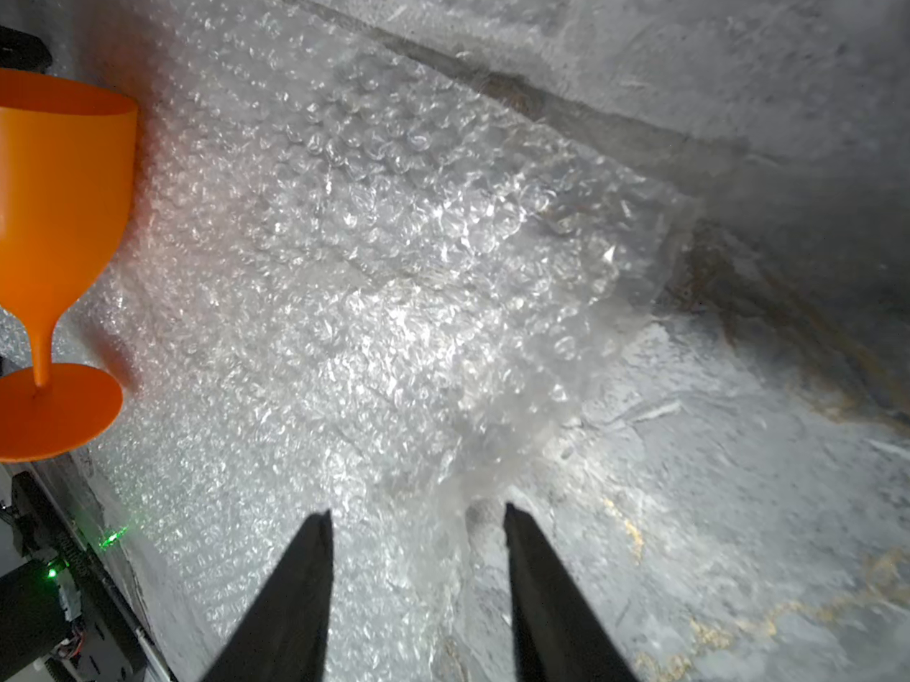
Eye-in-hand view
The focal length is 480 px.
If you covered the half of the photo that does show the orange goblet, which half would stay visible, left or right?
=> Right
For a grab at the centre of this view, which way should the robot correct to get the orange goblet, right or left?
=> Left
